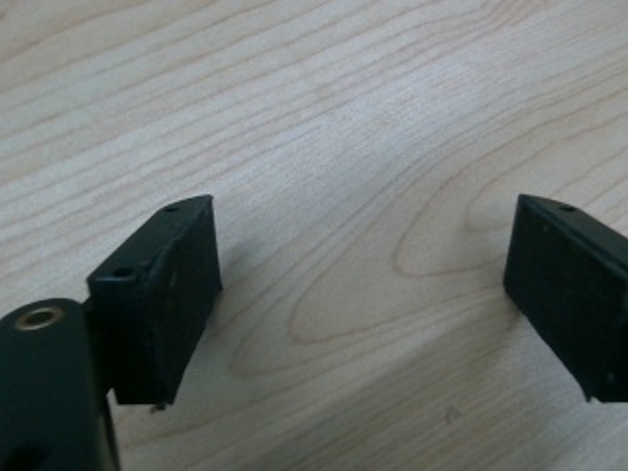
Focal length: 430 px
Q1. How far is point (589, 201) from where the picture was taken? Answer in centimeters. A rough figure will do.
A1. Looks like 11 cm.

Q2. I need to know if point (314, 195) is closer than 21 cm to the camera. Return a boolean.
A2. True

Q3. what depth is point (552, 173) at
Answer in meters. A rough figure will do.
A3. Maybe 0.11 m.

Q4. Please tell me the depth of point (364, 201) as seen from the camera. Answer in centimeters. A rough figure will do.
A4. Point (364, 201) sits about 11 cm away.

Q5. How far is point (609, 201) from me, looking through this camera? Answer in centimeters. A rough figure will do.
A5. Around 11 cm.

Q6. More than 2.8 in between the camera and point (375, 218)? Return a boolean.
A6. True

